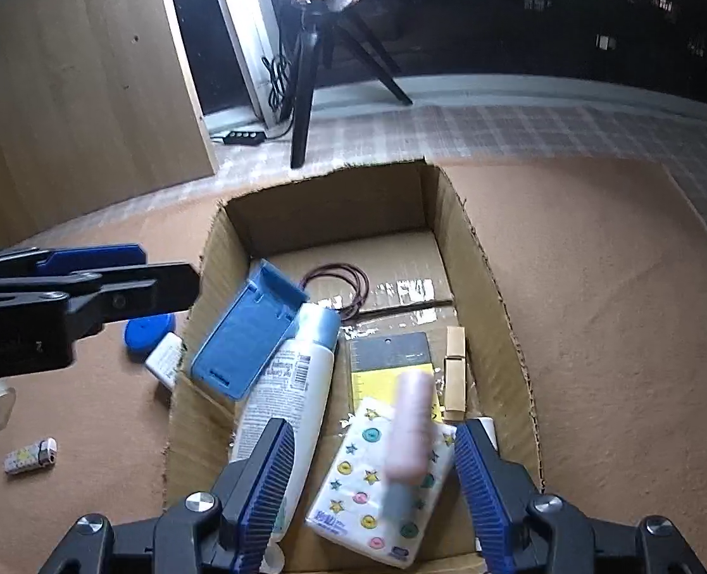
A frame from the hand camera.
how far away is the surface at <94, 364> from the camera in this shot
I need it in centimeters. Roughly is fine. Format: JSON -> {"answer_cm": 30}
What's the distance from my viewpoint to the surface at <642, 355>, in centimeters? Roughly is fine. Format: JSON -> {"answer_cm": 21}
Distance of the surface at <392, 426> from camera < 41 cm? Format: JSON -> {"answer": true}
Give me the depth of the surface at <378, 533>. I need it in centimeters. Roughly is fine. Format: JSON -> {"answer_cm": 15}
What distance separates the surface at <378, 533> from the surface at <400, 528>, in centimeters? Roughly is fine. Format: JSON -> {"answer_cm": 1}
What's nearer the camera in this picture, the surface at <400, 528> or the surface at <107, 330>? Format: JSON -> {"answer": "surface at <400, 528>"}
